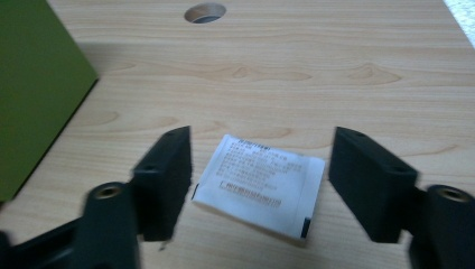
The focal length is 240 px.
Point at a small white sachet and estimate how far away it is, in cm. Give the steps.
Pixel: (260, 182)
Opposite edges: (210, 162), (315, 203)
Span in pixels = sqrt((315 - 210)^2 + (203 - 162)^2) = 113 px
True span: about 6.5 cm
Distance = focal length * true span / span in pixels = 240 * 6.5 / 113 = 13.8 cm
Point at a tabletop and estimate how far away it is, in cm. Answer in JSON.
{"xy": [346, 72], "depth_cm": 19.4}
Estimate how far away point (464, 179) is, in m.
0.133
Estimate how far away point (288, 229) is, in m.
0.123
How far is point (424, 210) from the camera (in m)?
0.065
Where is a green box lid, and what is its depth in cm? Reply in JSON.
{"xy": [34, 84], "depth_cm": 16.2}
